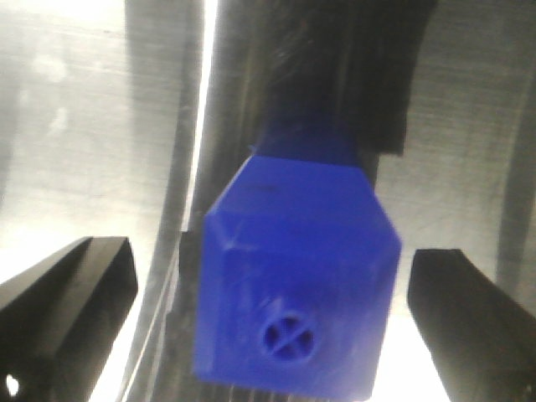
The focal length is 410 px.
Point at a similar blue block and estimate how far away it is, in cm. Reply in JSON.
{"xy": [302, 243], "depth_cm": 9.3}
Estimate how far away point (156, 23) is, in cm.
15.4
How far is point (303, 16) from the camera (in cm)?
14.8
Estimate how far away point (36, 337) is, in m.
0.076
